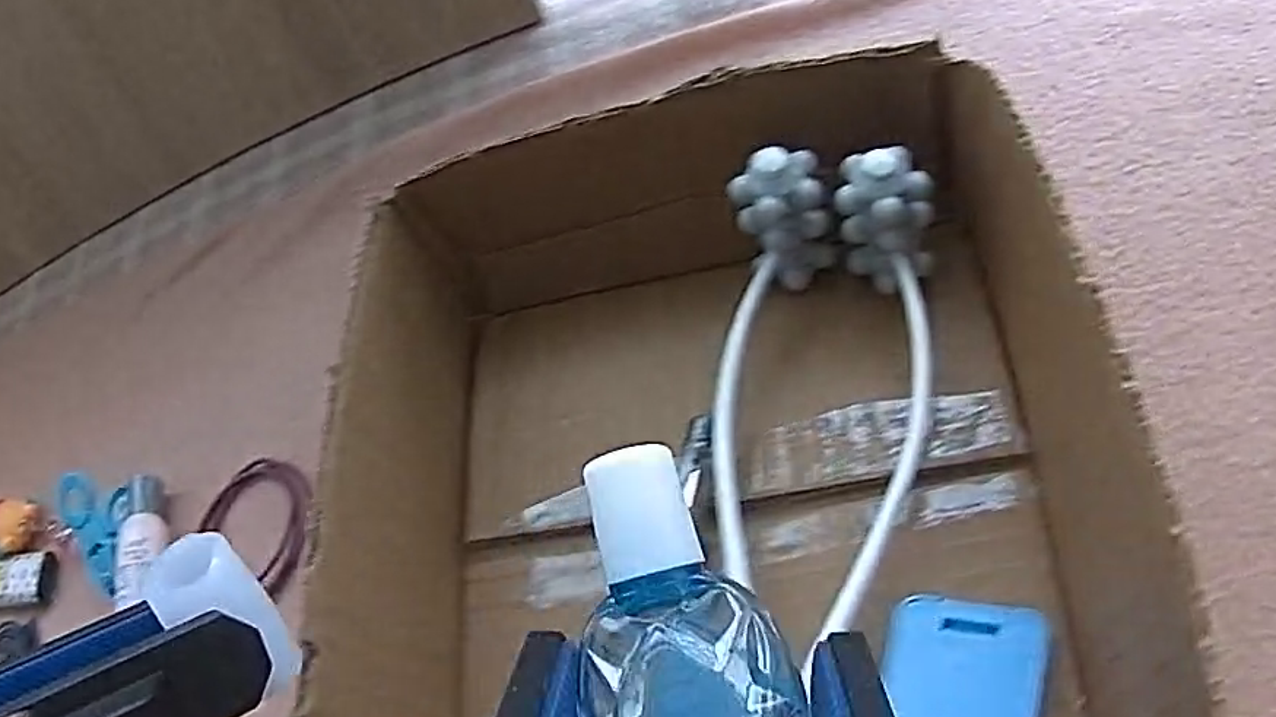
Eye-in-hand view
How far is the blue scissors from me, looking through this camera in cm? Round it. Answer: 27 cm
